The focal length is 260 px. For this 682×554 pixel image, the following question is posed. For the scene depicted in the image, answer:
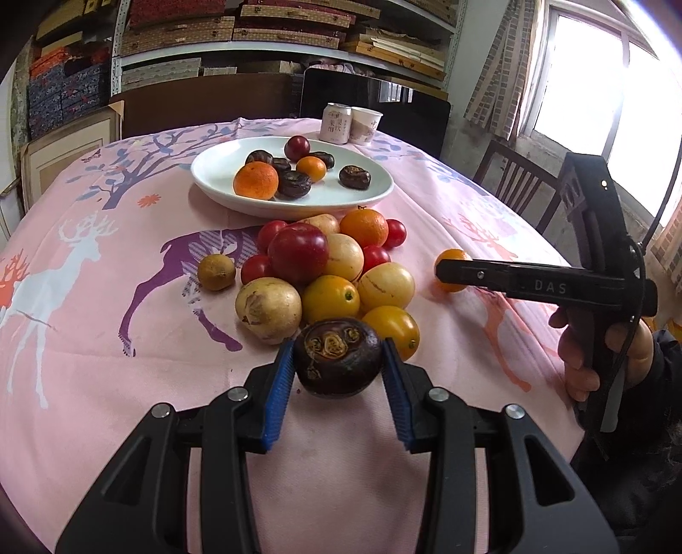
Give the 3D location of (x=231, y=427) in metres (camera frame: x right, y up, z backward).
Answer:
(-0.029, -0.041, -0.061)

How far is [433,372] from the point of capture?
157 millimetres

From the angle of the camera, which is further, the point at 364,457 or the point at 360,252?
the point at 360,252

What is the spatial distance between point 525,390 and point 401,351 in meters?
0.113

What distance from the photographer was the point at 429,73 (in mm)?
1160

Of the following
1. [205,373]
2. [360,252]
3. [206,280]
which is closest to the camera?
[205,373]

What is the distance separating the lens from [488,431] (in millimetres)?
61

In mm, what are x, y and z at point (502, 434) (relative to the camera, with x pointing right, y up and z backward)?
(50, -46, -57)

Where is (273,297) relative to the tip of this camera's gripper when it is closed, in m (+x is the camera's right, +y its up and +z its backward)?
(-0.035, 0.026, -0.010)

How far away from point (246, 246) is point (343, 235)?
9.2 cm

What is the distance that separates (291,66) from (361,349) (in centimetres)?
146.7

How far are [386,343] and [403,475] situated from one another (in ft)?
0.246

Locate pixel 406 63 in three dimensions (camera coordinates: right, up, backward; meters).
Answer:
(0.395, 1.241, -1.073)

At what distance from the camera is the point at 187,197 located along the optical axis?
266 mm

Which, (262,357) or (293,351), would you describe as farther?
(262,357)

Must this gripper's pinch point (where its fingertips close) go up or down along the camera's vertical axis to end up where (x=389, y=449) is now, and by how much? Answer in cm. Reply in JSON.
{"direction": "down", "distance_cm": 5.5}

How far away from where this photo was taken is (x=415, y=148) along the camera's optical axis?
0.577 meters

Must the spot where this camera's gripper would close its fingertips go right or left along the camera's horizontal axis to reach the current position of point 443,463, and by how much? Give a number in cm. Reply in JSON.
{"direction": "right", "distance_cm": 2.6}

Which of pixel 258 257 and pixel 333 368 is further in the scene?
pixel 258 257

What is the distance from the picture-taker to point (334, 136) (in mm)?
510

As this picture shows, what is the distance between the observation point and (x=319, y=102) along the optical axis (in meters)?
1.041

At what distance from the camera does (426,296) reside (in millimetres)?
212

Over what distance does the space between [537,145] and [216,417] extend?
1.704 m

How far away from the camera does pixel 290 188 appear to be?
0.879 ft

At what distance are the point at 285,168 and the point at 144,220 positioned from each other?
0.185 m

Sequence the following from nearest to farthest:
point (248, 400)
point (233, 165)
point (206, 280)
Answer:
point (248, 400), point (206, 280), point (233, 165)

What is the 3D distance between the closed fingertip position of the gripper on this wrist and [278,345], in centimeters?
4.7
